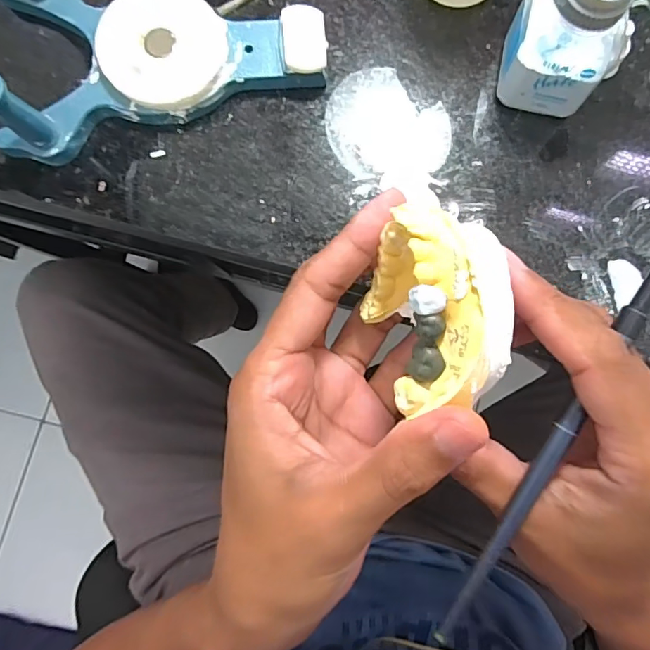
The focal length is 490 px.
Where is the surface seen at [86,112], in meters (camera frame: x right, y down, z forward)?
(-0.107, -0.099, 0.241)

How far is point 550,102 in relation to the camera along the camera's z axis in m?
0.218

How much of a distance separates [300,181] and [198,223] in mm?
52

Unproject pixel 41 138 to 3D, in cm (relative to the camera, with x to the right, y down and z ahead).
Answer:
(-12.0, -8.2, 23.1)

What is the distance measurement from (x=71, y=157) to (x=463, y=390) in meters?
0.213

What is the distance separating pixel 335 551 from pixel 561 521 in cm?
7.9

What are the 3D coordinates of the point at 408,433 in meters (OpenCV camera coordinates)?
(0.025, 0.030, 0.139)

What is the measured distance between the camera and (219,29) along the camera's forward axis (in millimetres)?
235

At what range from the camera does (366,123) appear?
0.784 feet

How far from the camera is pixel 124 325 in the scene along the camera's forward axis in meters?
0.521

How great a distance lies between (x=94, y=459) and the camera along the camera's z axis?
524 millimetres

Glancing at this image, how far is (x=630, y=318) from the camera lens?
15.0 cm

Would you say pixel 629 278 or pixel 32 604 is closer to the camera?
pixel 629 278

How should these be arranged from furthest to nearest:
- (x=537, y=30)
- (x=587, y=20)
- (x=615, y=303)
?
(x=615, y=303), (x=537, y=30), (x=587, y=20)

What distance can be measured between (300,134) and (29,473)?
1.153 m

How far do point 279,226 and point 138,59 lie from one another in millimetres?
96

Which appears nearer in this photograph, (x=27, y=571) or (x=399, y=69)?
(x=399, y=69)

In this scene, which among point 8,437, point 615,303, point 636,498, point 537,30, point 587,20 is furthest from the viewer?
point 8,437

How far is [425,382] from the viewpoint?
143mm

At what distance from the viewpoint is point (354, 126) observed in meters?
0.239

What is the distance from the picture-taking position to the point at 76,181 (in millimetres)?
245

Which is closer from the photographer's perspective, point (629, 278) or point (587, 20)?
point (587, 20)

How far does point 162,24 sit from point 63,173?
0.270ft
